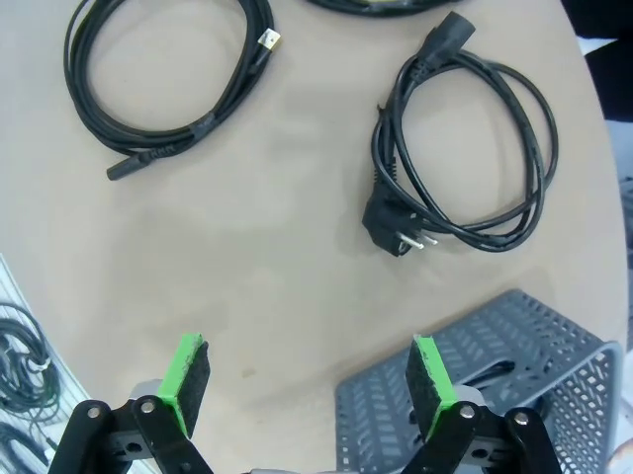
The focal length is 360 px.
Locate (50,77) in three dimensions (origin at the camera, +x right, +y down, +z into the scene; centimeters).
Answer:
(-23.1, -14.6, 22.5)

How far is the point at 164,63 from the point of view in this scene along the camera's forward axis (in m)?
0.23

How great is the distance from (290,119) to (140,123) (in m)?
0.12

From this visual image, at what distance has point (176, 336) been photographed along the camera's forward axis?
0.956ft

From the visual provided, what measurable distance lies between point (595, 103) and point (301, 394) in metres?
0.39

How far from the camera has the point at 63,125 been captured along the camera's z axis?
0.24 m

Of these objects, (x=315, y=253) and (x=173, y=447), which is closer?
(x=173, y=447)

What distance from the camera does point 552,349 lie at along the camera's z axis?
198mm

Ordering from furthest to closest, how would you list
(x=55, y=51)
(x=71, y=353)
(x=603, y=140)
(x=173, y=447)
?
(x=71, y=353), (x=603, y=140), (x=55, y=51), (x=173, y=447)

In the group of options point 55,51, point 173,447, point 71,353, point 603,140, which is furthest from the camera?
point 71,353

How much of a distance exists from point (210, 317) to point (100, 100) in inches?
7.97

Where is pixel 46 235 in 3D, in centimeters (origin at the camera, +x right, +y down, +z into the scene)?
(-24.7, -0.9, 26.3)

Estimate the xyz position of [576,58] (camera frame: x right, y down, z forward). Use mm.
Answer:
(235, -169, 232)

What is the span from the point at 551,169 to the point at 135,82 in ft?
1.13

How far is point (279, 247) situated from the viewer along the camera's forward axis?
0.27 metres

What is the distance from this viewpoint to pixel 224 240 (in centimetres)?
26.9

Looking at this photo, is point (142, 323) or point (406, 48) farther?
point (142, 323)

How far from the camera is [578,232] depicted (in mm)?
277

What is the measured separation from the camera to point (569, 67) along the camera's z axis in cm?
23.5

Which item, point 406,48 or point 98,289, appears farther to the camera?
point 98,289

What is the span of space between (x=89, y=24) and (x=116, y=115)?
0.09 metres

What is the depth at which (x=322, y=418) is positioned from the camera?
12.59 inches

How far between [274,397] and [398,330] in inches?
5.09
